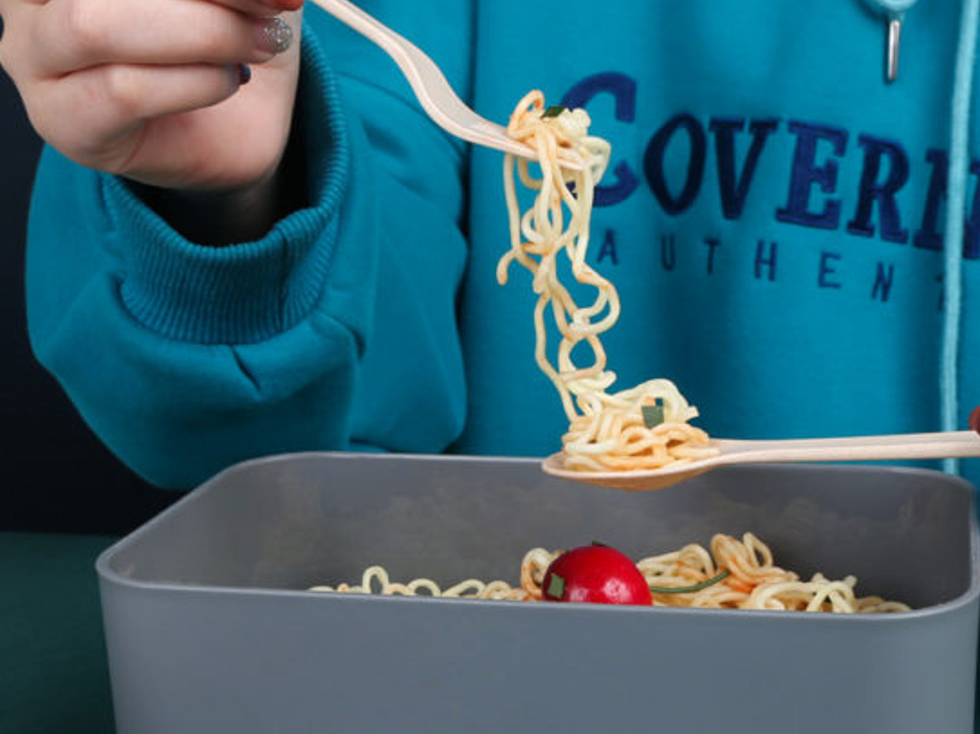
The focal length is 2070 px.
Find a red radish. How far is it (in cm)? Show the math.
Position in the image: (596, 578)
Opposite edges: (545, 574), (647, 583)
Apparent size = sqrt((647 - 545)**2 + (583 - 574)**2) = 102 px
Real size ~ 2.3 cm
Depth = focal length * real size / apparent size = 2070 * 2.3 / 102 = 46.7 cm
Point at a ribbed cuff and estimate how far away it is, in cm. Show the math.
Position in the image: (244, 267)
Opposite edges: (154, 329), (345, 145)
Apparent size = sqrt((345 - 154)**2 + (329 - 145)**2) = 265 px
Real size ~ 6.8 cm
Depth = focal length * real size / apparent size = 2070 * 6.8 / 265 = 53.1 cm
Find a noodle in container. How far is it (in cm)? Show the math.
Position in the image: (545, 669)
Opposite edges: (112, 648), (971, 684)
Apparent size = sqrt((971 - 112)**2 + (684 - 648)**2) = 860 px
Real size ~ 17.0 cm
Depth = focal length * real size / apparent size = 2070 * 17.0 / 860 = 40.9 cm
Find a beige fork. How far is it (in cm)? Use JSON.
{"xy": [369, 29], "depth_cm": 47.3}
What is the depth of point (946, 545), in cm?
49.0
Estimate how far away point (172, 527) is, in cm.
46.7
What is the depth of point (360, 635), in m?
0.41
